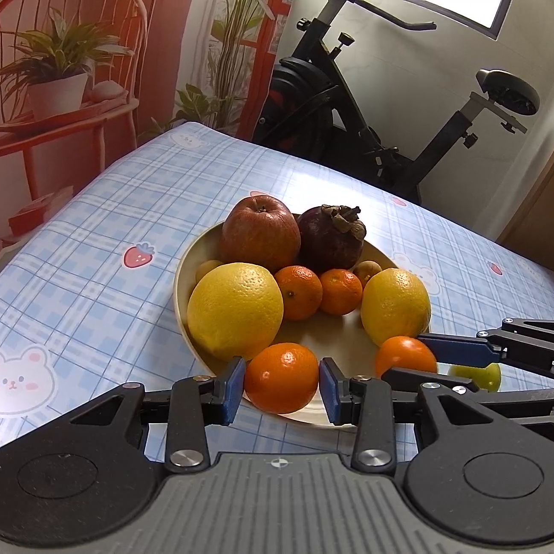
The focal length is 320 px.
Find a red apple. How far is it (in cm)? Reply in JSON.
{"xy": [259, 233], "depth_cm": 21.1}
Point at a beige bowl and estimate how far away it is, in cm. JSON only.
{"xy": [342, 339], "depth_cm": 23.2}
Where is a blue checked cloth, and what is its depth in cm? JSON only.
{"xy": [103, 324], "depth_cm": 19.3}
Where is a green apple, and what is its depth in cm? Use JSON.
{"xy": [489, 377], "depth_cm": 19.6}
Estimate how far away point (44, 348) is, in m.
0.17
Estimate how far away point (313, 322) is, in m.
0.23
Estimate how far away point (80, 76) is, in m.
0.45
